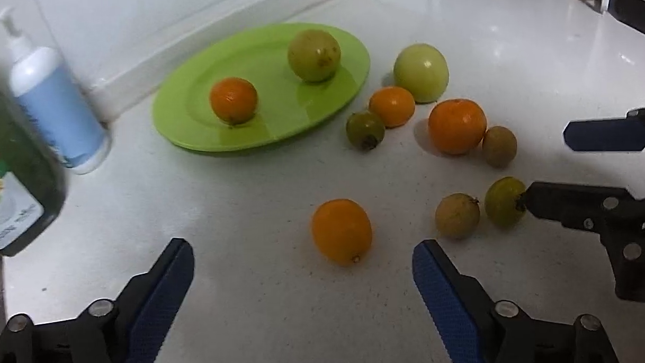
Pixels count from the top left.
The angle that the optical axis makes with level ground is 49 deg.
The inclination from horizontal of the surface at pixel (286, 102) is 3 deg.
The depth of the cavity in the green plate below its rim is 16 mm.
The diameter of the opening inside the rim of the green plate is 196 mm.
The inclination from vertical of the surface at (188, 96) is 67 deg.
